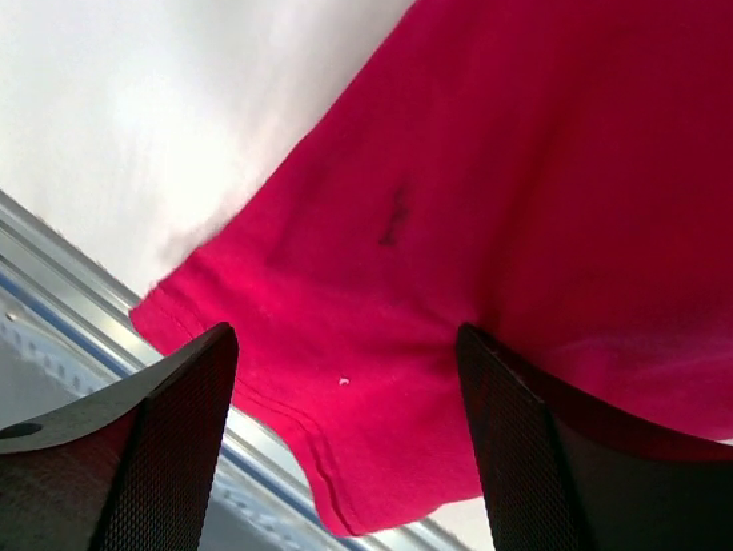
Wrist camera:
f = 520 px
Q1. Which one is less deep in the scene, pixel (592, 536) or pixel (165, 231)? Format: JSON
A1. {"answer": "pixel (592, 536)"}

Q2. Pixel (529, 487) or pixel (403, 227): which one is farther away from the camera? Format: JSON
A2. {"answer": "pixel (403, 227)"}

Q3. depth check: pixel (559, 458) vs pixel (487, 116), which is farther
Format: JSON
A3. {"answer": "pixel (487, 116)"}

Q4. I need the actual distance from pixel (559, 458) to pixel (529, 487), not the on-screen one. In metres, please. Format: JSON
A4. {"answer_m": 0.016}

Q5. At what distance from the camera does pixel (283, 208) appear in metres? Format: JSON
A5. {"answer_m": 0.144}

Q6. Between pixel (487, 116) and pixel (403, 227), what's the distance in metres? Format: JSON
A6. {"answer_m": 0.035}

